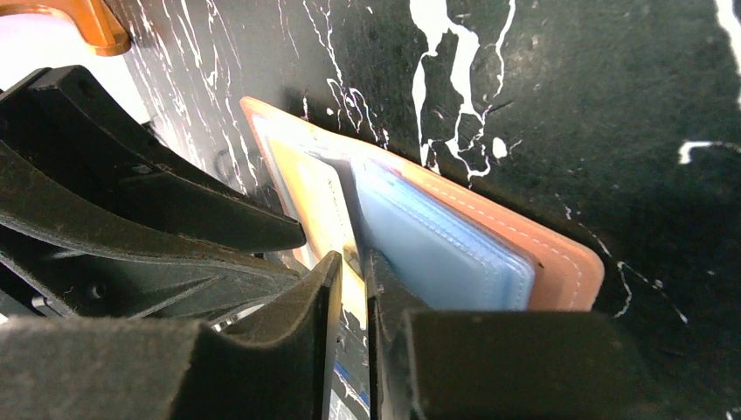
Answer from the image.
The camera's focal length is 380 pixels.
[request] Tell the distance of the fingers tips to the card holder at column 456, row 267. Round it. Spell it out.
[reply] five centimetres
